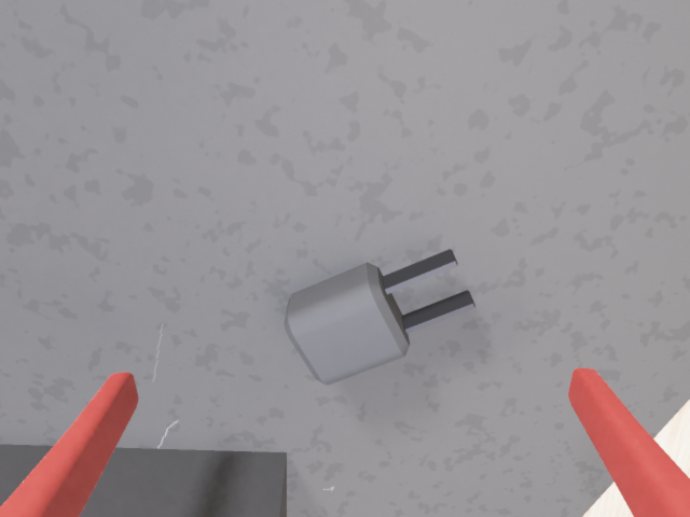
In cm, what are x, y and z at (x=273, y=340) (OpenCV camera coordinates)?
(-2.0, 2.3, 14.2)

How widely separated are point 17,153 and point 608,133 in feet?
0.44

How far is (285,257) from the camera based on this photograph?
13.0 cm

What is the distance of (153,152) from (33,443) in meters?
0.10

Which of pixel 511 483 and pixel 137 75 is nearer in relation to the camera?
pixel 137 75

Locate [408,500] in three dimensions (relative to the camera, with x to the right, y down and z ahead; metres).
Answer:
(0.021, 0.081, 0.173)

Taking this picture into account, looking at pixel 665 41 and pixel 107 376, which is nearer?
pixel 665 41

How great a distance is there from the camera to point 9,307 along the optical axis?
136mm

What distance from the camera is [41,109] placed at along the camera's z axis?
0.371 feet

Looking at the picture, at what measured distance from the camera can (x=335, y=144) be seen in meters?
0.12

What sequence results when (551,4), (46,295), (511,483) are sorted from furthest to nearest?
1. (511,483)
2. (46,295)
3. (551,4)

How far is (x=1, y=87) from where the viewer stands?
11.1 centimetres

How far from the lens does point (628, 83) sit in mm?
112

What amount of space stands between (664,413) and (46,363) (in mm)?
181

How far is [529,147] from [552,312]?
4.7 centimetres

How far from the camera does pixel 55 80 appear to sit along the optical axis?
110 millimetres

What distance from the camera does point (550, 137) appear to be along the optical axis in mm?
117

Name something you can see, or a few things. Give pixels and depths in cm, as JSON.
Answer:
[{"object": "charger", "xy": [363, 318], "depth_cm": 11.8}]
